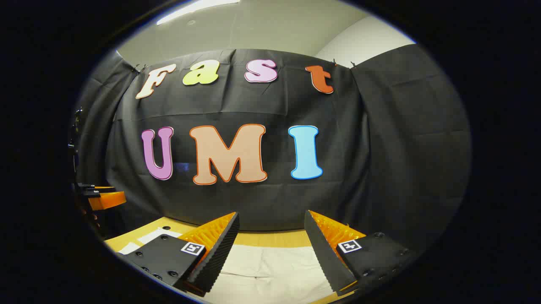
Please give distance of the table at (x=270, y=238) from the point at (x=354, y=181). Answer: ~56.7 cm
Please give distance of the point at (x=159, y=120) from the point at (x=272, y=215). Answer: ~82.6 cm
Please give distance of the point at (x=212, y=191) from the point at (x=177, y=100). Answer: ~58.3 cm
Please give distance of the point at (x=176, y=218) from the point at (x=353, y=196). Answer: ~107.3 cm
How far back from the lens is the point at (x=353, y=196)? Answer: It's roughly 64.3 cm from the lens.
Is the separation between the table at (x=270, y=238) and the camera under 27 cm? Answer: no
